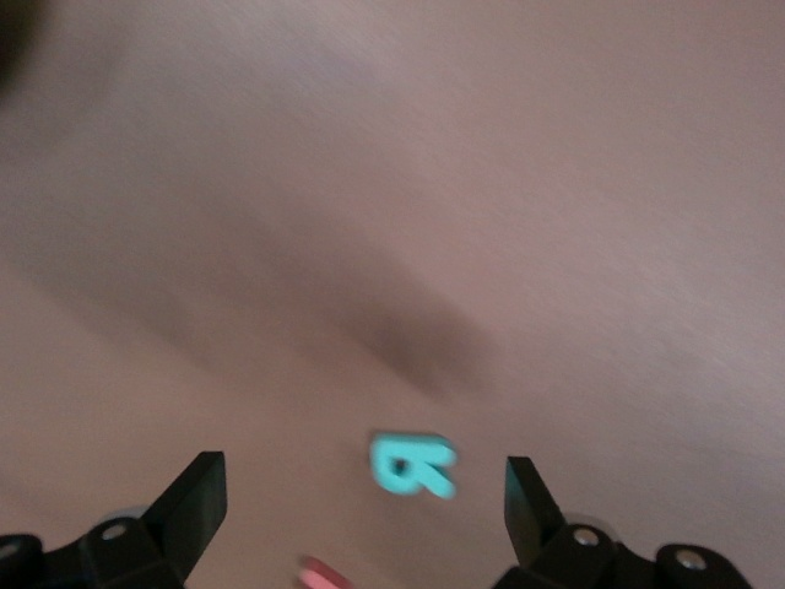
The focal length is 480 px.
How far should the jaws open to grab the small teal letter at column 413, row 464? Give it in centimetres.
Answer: 3.4 cm.
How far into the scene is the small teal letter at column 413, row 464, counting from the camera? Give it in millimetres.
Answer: 212 mm.
